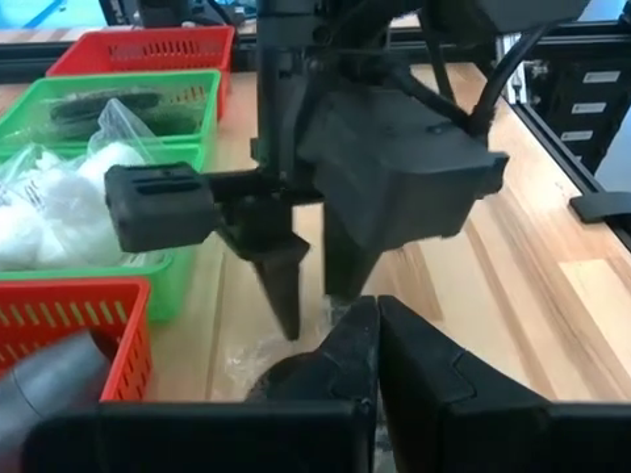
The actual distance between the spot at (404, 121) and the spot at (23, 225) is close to 0.21 m.
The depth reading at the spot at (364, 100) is 0.16 m.
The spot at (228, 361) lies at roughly 0.23 m from the camera.
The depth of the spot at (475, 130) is 0.15 m.
